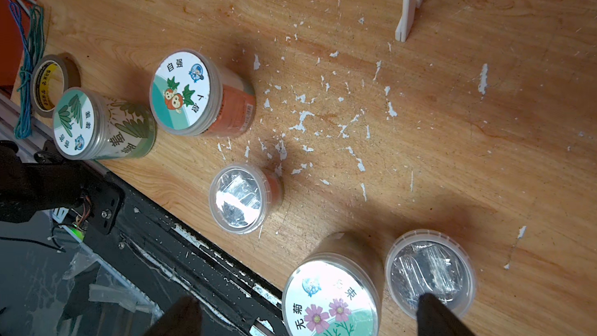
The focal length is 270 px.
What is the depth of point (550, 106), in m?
0.253
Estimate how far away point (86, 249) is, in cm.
44.7
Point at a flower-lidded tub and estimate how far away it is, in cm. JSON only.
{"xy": [332, 296], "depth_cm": 22.8}
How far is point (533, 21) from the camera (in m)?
0.258
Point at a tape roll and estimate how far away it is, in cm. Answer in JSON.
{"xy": [57, 75], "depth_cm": 47.6}
